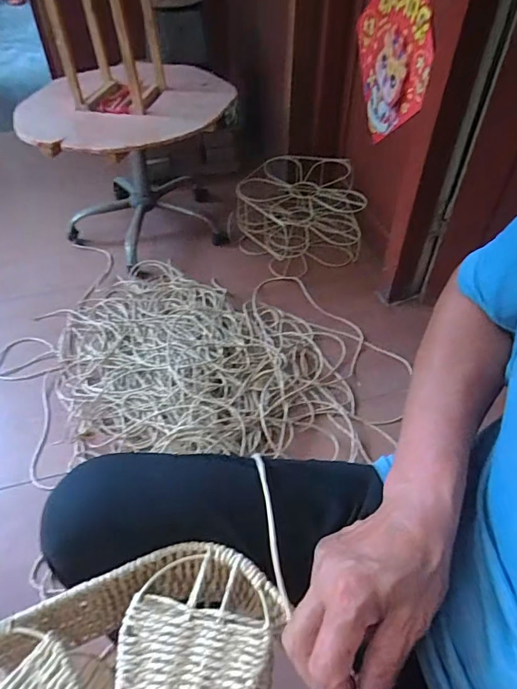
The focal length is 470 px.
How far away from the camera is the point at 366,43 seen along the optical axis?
123.6 cm

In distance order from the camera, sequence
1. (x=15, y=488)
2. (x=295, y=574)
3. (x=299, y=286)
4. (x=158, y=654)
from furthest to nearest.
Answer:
(x=299, y=286) > (x=15, y=488) > (x=295, y=574) > (x=158, y=654)

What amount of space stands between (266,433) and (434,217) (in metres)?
0.662

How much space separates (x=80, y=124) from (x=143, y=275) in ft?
1.308

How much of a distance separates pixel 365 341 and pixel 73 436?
710mm

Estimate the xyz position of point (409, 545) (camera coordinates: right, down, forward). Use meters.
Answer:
(0.103, 0.138, 0.320)

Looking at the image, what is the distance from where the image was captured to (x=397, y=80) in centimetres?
114.0

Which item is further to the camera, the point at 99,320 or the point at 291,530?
the point at 99,320

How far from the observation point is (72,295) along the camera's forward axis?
1277 mm

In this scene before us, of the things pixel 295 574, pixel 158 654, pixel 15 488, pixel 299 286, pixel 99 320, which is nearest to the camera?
pixel 158 654

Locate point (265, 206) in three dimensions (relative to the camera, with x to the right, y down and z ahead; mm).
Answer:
(18, -379, 1282)

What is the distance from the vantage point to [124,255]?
1373 mm

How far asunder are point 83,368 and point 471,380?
911 millimetres

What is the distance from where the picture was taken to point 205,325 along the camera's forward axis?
114.6 centimetres

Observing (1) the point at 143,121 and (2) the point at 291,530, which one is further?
(1) the point at 143,121

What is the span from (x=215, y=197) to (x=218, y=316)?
2.345 ft

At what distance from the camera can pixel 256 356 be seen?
1.085 m

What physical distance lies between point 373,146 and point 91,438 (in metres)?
1.036

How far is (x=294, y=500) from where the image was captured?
0.424m

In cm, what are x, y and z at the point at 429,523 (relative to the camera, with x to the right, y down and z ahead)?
(12.1, 12.7, 33.2)

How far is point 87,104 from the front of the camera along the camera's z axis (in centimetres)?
116.2

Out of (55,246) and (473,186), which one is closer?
(473,186)

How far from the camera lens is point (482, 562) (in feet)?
1.128
